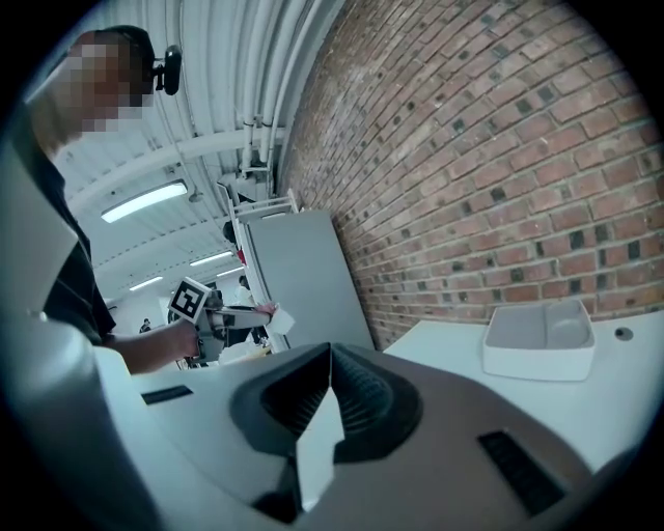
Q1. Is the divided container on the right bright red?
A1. No, it's white.

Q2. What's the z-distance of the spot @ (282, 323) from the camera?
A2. 11.9 inches.

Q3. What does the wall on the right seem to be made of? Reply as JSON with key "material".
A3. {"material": "brick"}

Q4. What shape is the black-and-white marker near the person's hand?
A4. Square

